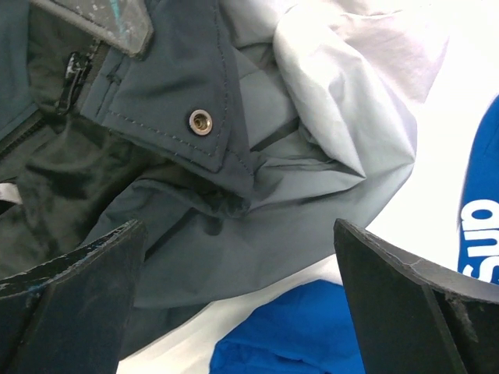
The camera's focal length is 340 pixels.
### Sideways, where's the white label compared to the fingertips? No need to be exact. Don't use digits.
fourteen centimetres left

### How far must I push the gripper forward so the fingertips line up with the metal snap? No need to be exact. Don't use digits.
three centimetres

### After a 7.1 centimetres push forward along its pointing axis, is the end effector still shy of the white label? Return a boolean.
false

